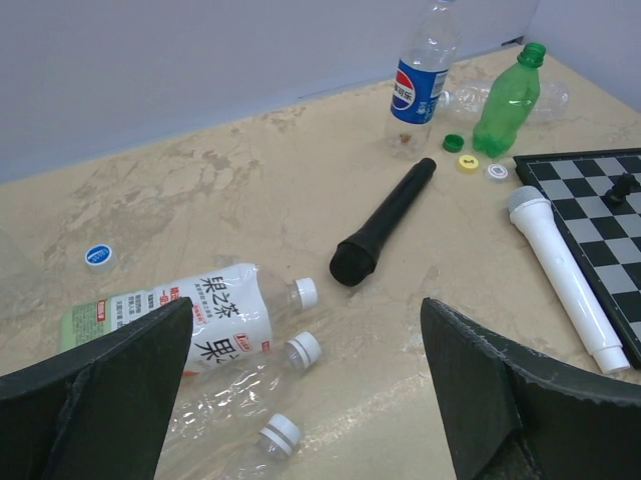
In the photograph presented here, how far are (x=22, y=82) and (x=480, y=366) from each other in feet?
1.98

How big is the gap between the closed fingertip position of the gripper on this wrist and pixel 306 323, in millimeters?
277

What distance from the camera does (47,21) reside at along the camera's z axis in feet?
1.45

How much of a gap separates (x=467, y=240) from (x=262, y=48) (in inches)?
16.16

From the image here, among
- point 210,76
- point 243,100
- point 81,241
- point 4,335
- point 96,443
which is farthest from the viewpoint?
point 243,100

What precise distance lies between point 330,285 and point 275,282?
8.8 centimetres

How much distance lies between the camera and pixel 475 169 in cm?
56.5

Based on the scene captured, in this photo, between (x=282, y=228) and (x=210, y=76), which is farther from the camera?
(x=210, y=76)

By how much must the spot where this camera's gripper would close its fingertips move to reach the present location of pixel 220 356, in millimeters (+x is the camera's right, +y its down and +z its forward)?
(-85, 75, 194)

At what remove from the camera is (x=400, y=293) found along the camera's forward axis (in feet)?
1.46

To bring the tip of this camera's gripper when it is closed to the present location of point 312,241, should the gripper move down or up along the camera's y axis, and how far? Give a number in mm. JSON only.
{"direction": "up", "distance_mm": 26}

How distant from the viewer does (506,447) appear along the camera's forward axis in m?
0.08

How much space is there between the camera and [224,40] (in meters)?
0.55

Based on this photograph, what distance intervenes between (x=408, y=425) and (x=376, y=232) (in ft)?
0.67

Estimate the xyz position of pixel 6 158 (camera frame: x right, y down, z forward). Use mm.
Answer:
(-437, -116, 527)

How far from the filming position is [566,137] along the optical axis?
62.9 centimetres

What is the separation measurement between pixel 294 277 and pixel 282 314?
77 mm

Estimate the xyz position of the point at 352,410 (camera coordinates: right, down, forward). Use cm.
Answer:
(2.4, 15.9, 36.8)

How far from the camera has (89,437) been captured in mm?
82

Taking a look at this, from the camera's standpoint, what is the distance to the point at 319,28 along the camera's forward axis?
606mm

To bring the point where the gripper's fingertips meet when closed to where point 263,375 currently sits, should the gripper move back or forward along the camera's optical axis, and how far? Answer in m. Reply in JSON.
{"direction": "forward", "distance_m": 0.221}

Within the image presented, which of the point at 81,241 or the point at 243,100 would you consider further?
the point at 243,100

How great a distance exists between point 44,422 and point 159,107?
23.37 inches

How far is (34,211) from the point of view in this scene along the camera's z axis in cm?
49.2

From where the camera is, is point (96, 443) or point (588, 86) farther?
point (588, 86)

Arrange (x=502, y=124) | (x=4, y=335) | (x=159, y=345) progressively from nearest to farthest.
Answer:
(x=159, y=345)
(x=4, y=335)
(x=502, y=124)

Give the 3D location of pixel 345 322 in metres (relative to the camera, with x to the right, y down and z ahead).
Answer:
(0.020, 0.085, 0.421)
